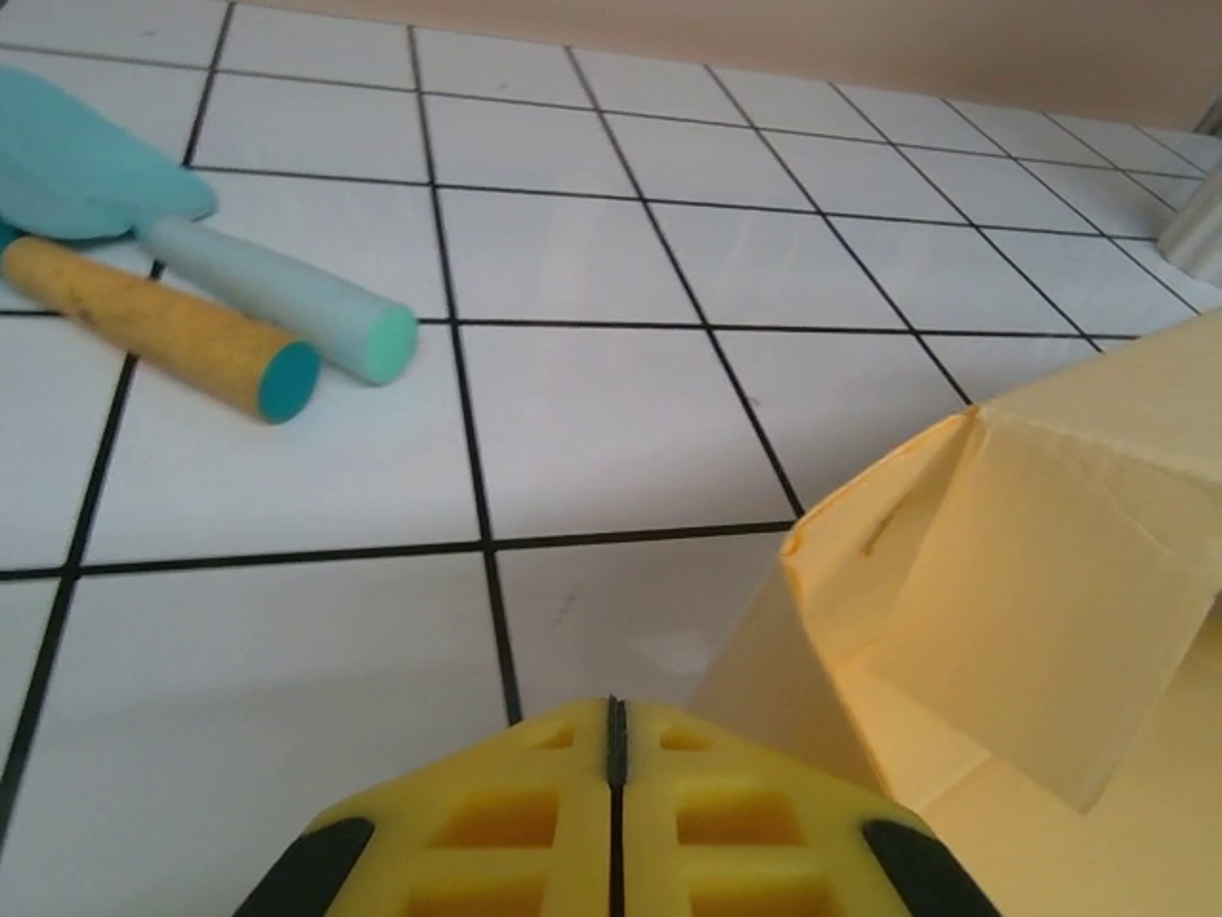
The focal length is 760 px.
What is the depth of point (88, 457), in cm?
20.1
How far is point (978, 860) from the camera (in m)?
0.172
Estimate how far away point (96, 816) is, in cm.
14.5
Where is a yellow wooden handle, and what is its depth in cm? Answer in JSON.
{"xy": [243, 362], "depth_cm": 20.7}
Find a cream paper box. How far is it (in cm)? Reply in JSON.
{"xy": [982, 635], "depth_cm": 11.9}
